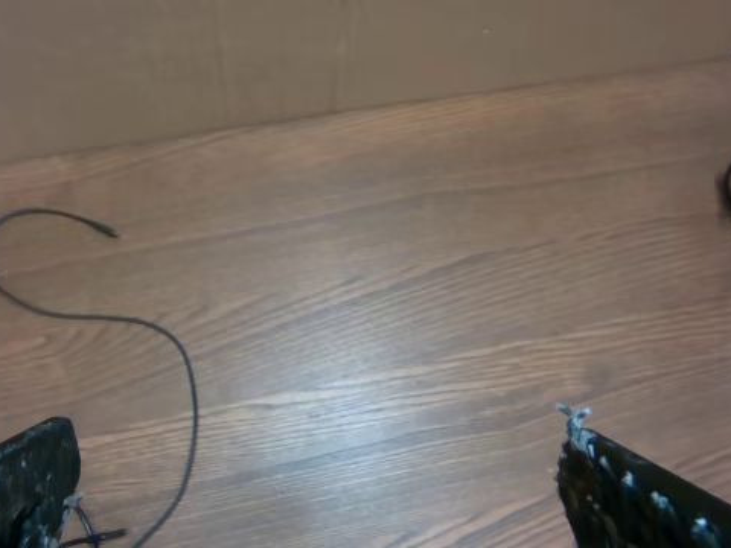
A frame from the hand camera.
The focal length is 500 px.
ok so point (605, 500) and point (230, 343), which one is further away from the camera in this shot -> point (230, 343)
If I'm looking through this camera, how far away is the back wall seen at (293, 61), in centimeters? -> around 61.2 cm
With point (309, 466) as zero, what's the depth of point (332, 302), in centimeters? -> around 7.8 cm
